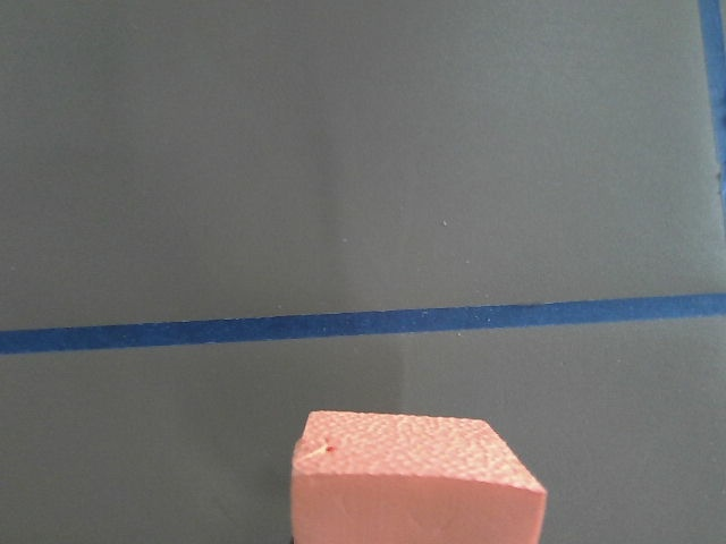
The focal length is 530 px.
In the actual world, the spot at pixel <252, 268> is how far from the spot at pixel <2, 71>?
About 13.6 centimeters apart.
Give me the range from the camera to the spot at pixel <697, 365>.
Roughly 22.9 centimeters from the viewpoint.
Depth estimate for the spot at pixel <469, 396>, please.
It's 22.4 centimeters away.
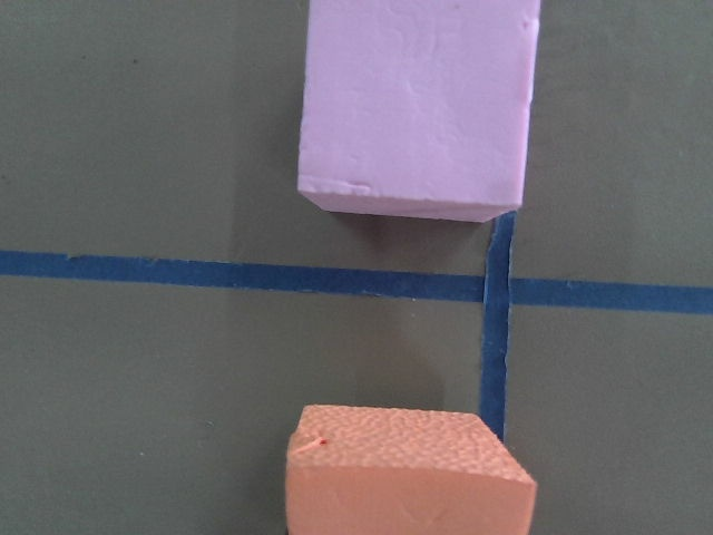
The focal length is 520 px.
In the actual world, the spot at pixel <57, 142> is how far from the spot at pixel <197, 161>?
About 5.8 centimeters apart.
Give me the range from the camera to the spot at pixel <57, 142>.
Roughly 20.5 centimeters from the viewpoint.
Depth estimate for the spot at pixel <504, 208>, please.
It's 14.4 centimeters away.
